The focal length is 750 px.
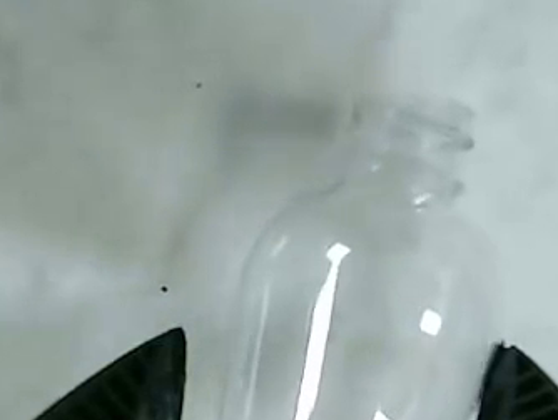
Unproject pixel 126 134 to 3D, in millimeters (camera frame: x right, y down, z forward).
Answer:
(-26, -13, 130)

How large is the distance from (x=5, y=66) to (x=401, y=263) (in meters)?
0.078

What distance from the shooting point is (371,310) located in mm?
145

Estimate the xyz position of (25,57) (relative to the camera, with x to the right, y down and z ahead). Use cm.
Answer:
(-4.1, -2.5, 12.4)

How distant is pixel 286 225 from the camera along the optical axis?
0.458ft

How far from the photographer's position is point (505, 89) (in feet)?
0.466

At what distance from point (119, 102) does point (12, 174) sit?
22 mm

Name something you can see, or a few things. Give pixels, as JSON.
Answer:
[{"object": "clear bottle", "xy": [344, 382]}]

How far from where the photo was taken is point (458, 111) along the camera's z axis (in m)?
0.141

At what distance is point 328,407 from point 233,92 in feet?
0.212

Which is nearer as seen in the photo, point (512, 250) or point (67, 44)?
point (67, 44)

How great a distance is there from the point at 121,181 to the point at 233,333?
3.6 cm

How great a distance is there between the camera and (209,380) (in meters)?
0.146

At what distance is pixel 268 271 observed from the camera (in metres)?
0.141

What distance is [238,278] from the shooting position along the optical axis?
14.1 centimetres

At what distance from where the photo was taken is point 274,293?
0.142 m
